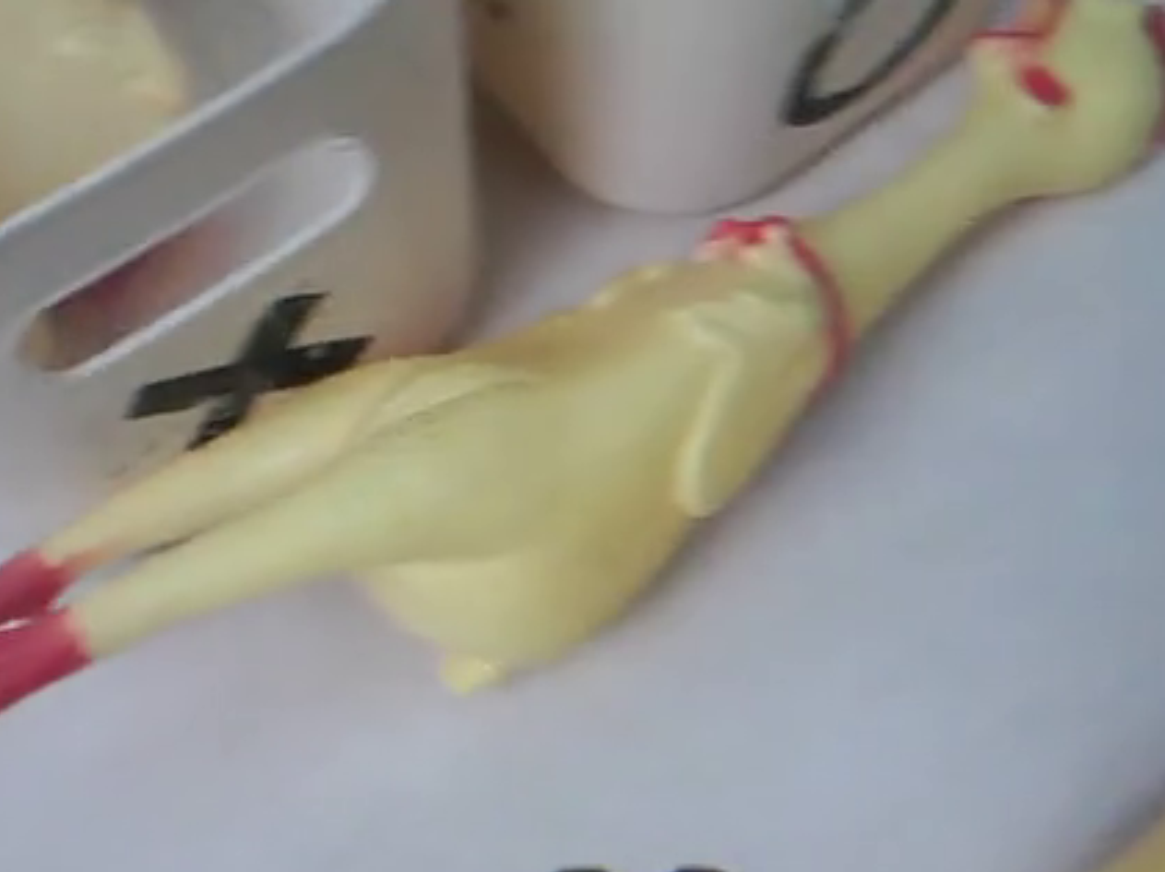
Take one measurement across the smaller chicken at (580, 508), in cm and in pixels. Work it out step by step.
Actual span ≈ 6.8 cm
Edge pixels: (494, 341), (629, 601)
Span in the image = √((629 − 494)² + (601 − 341)²) = 293 px
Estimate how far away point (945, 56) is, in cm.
39.8
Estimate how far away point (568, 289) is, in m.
0.397
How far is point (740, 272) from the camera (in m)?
0.319
